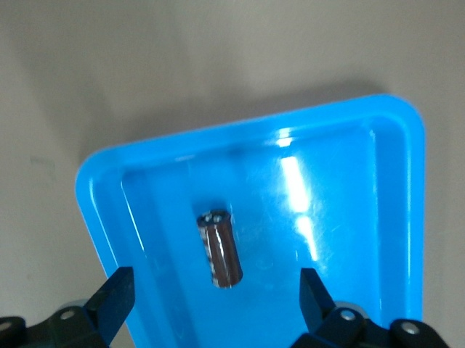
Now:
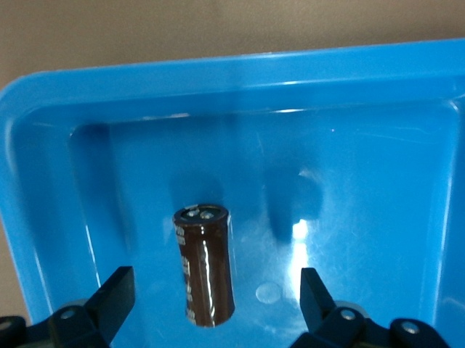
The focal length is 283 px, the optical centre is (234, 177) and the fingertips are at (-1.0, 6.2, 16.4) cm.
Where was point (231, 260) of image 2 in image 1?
[237, 244]
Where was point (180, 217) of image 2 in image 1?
[201, 222]
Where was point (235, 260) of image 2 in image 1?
[239, 244]
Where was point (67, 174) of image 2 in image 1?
[123, 201]
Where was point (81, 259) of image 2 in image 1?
[136, 249]
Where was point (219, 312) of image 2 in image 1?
[232, 278]
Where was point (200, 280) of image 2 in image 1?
[218, 259]
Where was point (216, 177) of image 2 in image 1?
[221, 193]
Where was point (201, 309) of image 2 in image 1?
[221, 277]
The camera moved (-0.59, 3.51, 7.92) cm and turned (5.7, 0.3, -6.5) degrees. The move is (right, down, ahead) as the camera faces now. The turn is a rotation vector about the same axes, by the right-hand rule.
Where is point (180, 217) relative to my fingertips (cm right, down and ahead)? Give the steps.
Match in image 1: (201, 222)
Lens distortion: small
Without the rotation = (201, 222) rotated by (-5.7, -0.3, 6.5) degrees = (192, 247)
Parallax in y = 247 - 217 = 30 px
Pixels from centre = 247 - 177 = 70 px
Depth = (focal length · move down - pixels from centre · move ahead) / parallax = (283 · 3.51 - 70 · 7.92) / 30 = (993.33 - 554.4) / 30 = 438.93 / 30 = 14.6 cm
Right of the camera = (x - centre x) · depth / focal length = (180 - 234) · 14.6 / 283 = -2.8 cm
Down from the camera = (y - centre y) · depth / focal length = (217 - 177) · 14.6 / 283 = 2.1 cm
From the fingertips = (right, down, depth) - fingertips = (-2.8, 2.1, 14.6) - (-1.0, 6.2, 16.4) = (-1.8, -4.1, -1.8) cm
Between the fingers? no
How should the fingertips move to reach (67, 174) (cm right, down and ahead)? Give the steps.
Match in image 1: (123, 201)
Lens distortion: small
Without the rotation = (123, 201) rotated by (-5.7, -0.3, 6.5) degrees = (116, 217)
Parallax in x = 116 - 67 = 49 px
Pixels from centre = 116 - 234 = -118 px
Depth = (focal length · move right - pixels from centre · move ahead) / parallax = (283 · (-0.59) - (-118) · 7.92) / 49 = (-166.97 - (-934.56)) / 49 = 767.59 / 49 = 15.7 cm
Right of the camera = (x - centre x) · depth / focal length = (67 - 234) · 15.7 / 283 = -9.3 cm
Down from the camera = (y - centre y) · depth / focal length = (174 - 177) · 15.7 / 283 = -0.2 cm
From the fingertips = (right, down, depth) - fingertips = (-9.3, -0.2, 15.7) - (-1.0, 6.2, 16.4) = (-8.3, -6.4, -0.7) cm
Between the fingers? no
